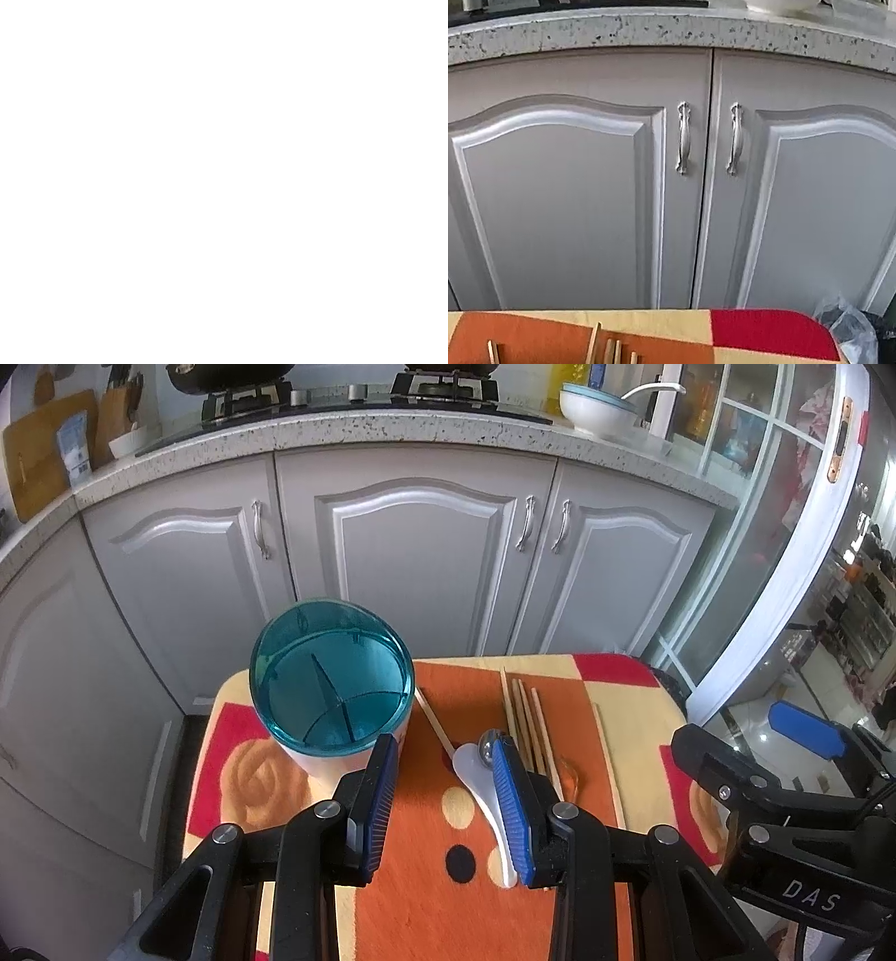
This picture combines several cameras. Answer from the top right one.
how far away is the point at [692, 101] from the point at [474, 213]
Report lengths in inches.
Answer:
~14.3 in.
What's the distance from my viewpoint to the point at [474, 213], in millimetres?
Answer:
~603 mm.
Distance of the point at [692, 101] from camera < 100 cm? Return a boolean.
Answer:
True
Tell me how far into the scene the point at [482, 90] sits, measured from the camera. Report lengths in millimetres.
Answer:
~510 mm.
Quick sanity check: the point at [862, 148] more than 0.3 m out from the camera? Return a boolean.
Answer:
True
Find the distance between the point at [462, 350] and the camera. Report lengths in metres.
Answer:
~0.348 m.
